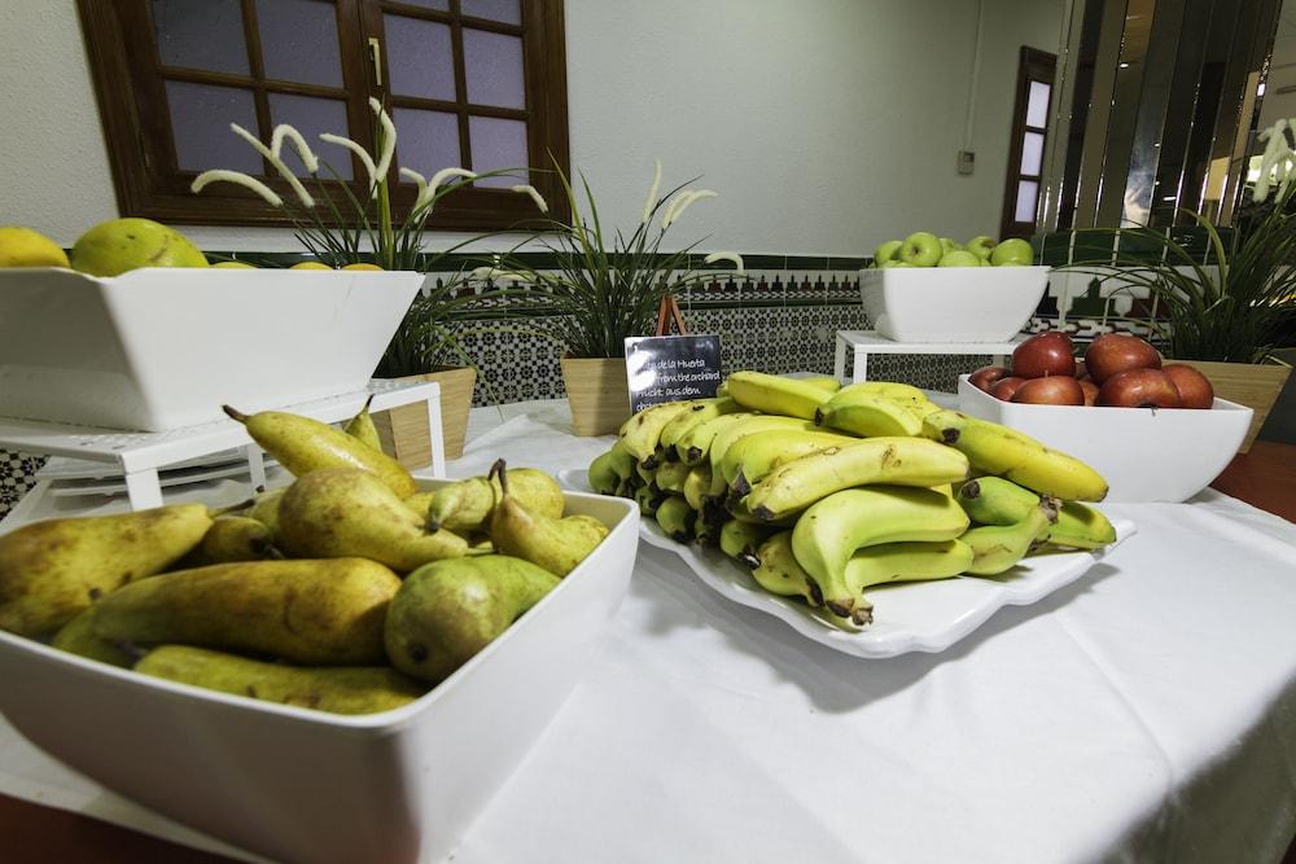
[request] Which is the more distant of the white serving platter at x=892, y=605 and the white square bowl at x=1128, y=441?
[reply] The white square bowl
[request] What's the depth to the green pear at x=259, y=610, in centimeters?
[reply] 29.8 cm
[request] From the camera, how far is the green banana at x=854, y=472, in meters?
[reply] 0.472 m
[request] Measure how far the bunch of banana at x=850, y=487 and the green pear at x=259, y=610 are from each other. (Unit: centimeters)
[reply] 36.3 cm
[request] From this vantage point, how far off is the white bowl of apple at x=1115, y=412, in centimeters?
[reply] 67.7 cm
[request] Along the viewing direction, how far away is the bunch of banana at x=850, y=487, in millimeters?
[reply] 483 mm
